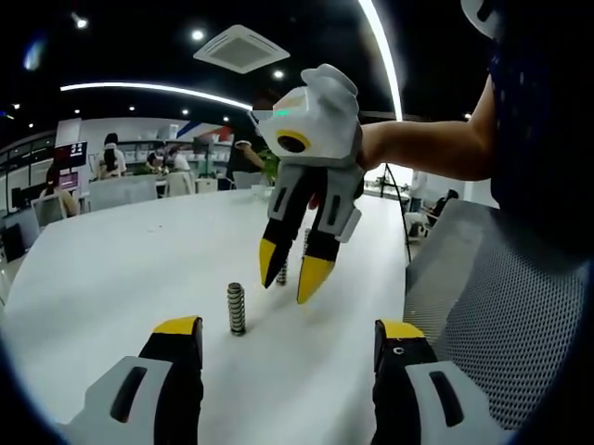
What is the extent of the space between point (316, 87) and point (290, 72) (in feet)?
12.544

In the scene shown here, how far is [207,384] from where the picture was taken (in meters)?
0.109

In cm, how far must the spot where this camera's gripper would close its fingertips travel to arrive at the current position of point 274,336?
8.3

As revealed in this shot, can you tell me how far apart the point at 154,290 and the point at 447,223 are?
47.5cm

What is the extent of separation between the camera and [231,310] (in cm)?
16.6

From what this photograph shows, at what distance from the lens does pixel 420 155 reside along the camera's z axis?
0.203 metres

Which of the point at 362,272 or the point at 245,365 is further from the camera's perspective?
the point at 362,272

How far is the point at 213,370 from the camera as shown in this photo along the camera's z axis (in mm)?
125

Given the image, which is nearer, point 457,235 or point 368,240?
point 457,235

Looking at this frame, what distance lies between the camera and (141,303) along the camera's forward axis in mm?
177

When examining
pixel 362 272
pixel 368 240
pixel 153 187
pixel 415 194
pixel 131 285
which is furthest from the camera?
pixel 415 194

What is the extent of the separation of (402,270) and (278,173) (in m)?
0.302

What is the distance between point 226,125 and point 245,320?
5438 mm

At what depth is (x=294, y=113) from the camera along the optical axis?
4.83 inches

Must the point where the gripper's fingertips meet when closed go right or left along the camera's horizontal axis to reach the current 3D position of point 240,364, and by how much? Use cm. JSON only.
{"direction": "left", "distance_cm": 5.0}

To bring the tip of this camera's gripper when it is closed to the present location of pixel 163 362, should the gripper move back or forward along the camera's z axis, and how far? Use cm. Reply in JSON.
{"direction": "back", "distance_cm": 6.4}

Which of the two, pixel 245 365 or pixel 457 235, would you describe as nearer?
pixel 245 365

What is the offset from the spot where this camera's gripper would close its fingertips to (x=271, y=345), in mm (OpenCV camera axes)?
(-26, 53, 49)

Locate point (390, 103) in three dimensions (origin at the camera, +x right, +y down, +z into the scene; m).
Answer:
(1.994, -2.630, 3.103)

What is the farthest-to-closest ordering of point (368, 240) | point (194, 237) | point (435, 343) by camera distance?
point (368, 240) > point (194, 237) > point (435, 343)

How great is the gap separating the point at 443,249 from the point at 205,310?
0.363m

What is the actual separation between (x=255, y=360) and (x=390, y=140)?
27.1 cm

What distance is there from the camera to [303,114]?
120mm

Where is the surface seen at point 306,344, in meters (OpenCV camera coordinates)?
(0.012, 0.114, 0.171)

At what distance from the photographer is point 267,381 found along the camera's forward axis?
12.4 cm

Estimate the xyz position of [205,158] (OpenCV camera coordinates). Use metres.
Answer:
(-2.127, -1.714, 4.141)

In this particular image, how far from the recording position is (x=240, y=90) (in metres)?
3.299
